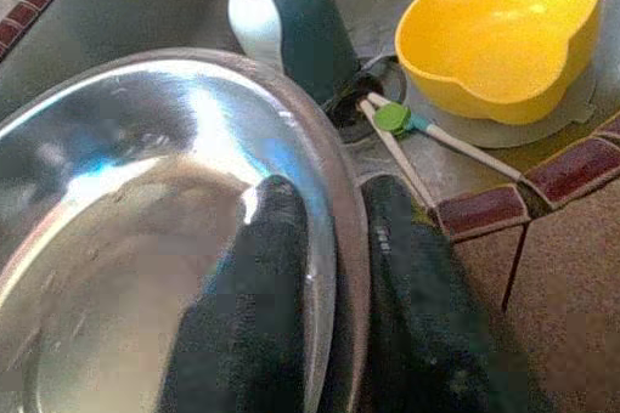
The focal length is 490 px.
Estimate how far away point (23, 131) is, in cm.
16.5
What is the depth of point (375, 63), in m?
0.384
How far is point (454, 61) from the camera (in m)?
0.300
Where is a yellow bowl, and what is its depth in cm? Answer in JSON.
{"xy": [497, 34], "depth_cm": 29.6}
